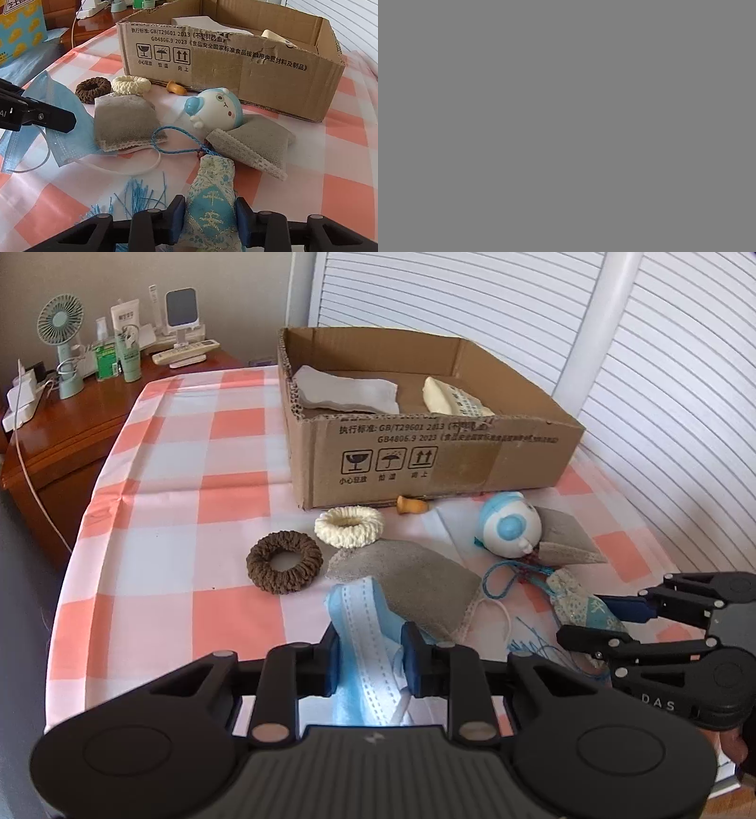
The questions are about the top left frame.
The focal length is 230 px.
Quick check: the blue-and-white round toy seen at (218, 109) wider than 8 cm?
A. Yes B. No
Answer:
B.
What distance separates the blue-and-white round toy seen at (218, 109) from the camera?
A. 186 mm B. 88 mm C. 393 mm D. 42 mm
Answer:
A.
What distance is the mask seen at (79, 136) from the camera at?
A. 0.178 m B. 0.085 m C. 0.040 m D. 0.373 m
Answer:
A.
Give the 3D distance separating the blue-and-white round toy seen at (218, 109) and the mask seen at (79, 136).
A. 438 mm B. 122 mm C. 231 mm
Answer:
B.
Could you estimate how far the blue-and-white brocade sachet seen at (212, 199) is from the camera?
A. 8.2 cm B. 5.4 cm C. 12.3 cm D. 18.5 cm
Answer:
C.
